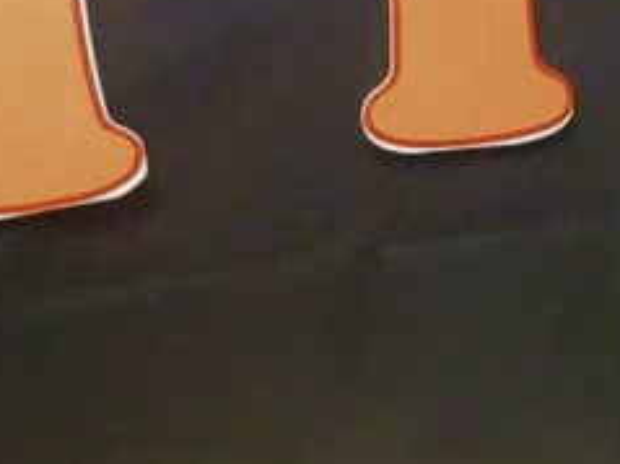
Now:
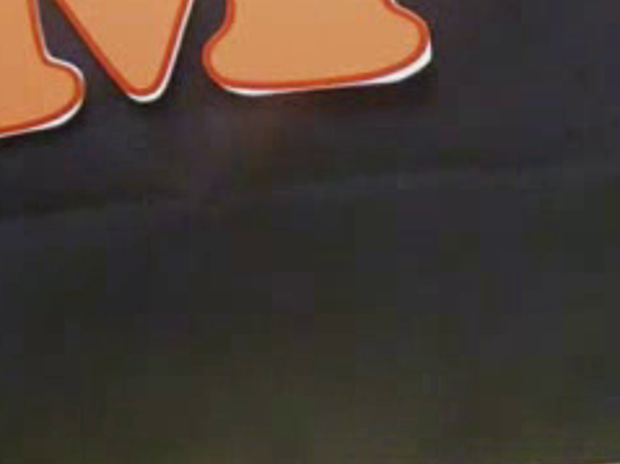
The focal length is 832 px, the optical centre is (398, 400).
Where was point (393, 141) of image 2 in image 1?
[128, 249]
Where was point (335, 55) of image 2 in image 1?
[61, 177]
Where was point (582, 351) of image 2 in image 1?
[331, 433]
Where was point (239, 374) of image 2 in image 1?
out of view
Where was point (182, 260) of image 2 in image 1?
out of view
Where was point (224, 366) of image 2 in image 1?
out of view
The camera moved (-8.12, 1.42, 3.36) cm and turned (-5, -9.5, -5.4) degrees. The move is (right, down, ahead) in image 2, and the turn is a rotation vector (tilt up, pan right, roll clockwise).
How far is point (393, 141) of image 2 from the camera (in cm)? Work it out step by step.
Same point in image 1: (128, 249)
Lens distortion: too large to triangulate
Estimated depth ≈ 53.1 cm
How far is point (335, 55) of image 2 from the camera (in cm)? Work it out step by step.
Same point in image 1: (61, 177)
Lens distortion: too large to triangulate
Estimated depth ≈ 50.0 cm
